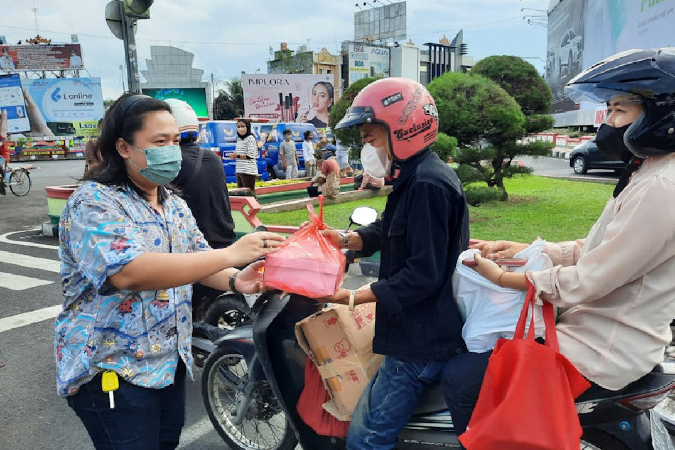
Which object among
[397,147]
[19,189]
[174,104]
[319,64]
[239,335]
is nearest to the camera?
[397,147]

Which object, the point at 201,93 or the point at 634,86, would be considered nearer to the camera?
the point at 634,86

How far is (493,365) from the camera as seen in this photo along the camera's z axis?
1730 millimetres

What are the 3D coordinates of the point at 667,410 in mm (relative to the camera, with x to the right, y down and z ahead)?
(1850, 1039, 2859)

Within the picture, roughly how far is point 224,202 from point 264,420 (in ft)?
5.58

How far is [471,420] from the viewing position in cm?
180

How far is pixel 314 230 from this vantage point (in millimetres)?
2115

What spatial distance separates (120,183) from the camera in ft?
6.12

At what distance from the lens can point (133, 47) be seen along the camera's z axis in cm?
677

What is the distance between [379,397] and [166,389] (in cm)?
86

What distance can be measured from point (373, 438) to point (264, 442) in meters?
1.22

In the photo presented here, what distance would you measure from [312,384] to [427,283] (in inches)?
35.9

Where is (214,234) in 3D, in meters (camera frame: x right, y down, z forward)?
(-0.94, 0.07, 3.88)

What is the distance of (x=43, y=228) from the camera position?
9992mm

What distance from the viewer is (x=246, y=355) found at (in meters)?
2.71

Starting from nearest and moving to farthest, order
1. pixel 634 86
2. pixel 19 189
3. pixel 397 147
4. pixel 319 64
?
pixel 634 86
pixel 397 147
pixel 19 189
pixel 319 64

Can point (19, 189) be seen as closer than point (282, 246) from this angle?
No

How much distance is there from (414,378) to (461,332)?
0.88ft

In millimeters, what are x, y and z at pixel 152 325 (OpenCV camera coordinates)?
(-677, 366, 1861)

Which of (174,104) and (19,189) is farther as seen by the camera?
(19,189)

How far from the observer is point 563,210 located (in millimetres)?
9797

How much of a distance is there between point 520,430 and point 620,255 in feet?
2.14

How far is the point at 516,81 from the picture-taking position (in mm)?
10742
